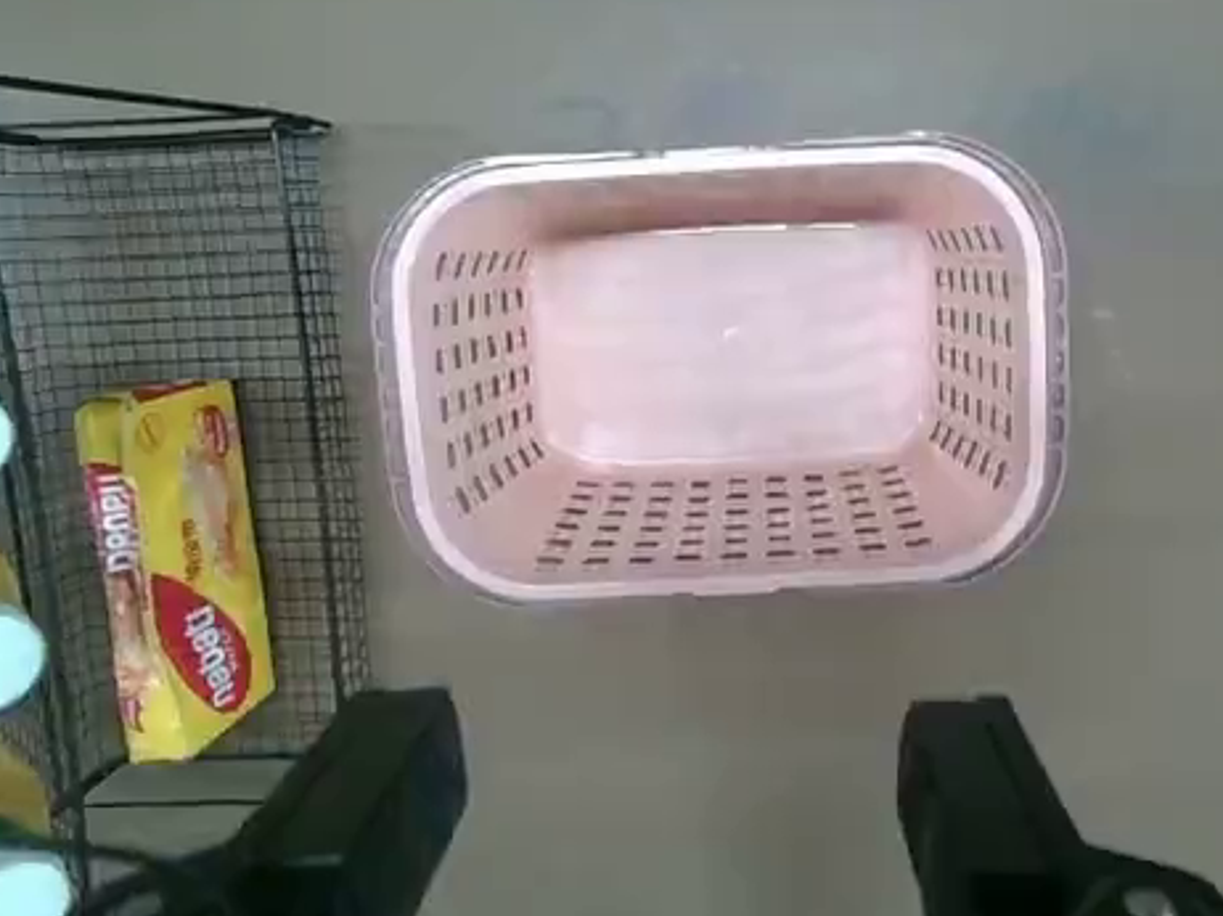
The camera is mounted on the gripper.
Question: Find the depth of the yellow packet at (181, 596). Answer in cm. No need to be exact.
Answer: 56 cm.

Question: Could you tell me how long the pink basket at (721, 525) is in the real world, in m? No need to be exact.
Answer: 0.30 m.

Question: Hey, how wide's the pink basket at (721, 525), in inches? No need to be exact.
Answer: 8 in.

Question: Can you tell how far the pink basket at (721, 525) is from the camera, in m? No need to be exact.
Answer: 0.54 m.

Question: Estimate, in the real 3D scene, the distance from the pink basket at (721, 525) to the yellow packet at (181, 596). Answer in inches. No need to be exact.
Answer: 12 in.

